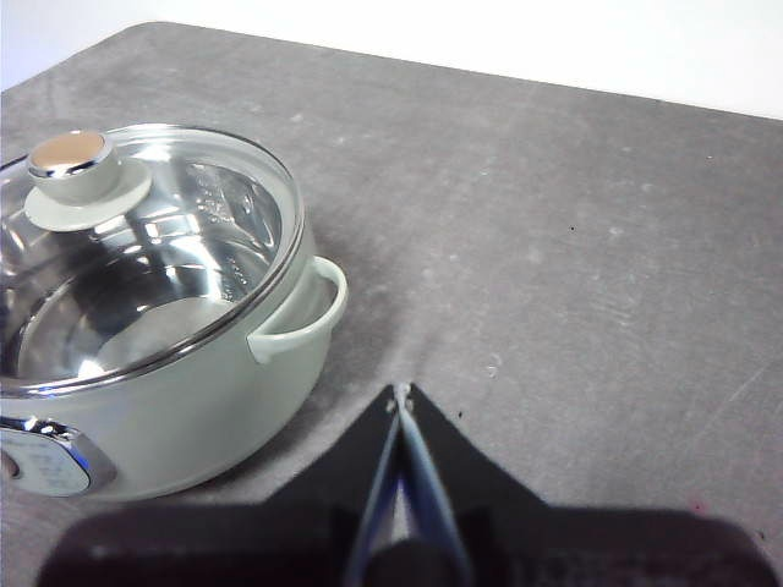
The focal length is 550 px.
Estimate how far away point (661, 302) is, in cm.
46.1
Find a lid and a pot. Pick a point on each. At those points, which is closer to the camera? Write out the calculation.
Lid: pixel (133, 269), depth ~ 44.4 cm
Pot: pixel (184, 393), depth ~ 29.1 cm
Compare the depths: 29.1 < 44.4
Answer: pot
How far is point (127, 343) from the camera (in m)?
0.44
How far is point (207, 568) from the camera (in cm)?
5.2
